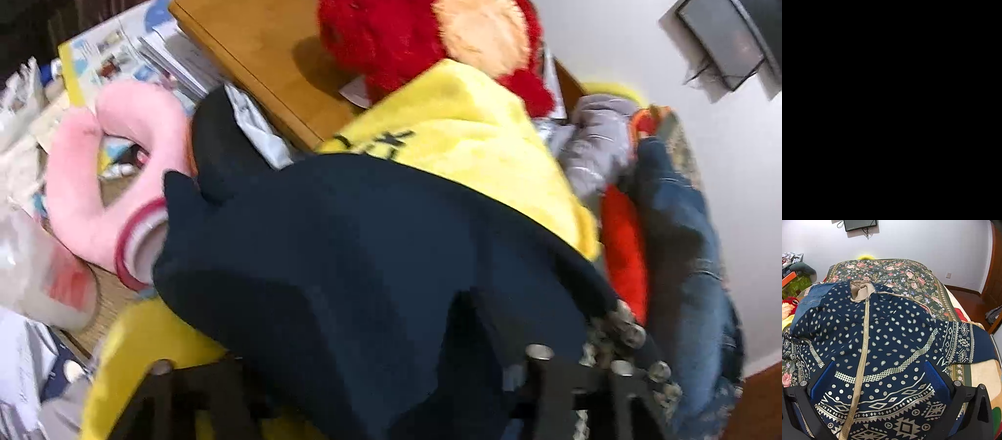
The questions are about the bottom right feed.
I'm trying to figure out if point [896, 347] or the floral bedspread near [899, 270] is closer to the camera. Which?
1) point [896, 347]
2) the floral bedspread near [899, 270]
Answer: 1)
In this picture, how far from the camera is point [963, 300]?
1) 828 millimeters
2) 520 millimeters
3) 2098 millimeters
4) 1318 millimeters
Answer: 4)
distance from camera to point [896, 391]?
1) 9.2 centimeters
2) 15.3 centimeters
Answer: 2)
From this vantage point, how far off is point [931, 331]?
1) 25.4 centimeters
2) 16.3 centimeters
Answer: 1)
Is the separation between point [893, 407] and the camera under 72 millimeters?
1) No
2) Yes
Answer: 1)
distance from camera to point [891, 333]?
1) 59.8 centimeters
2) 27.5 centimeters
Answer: 2)
